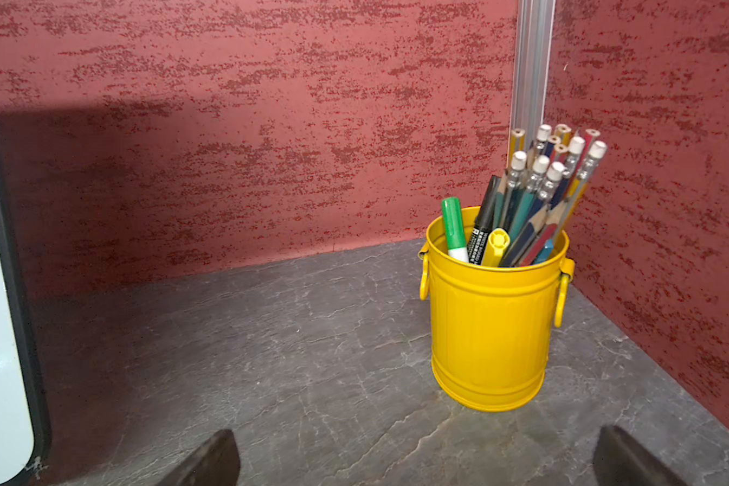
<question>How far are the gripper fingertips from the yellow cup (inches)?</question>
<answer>5.7 inches</answer>
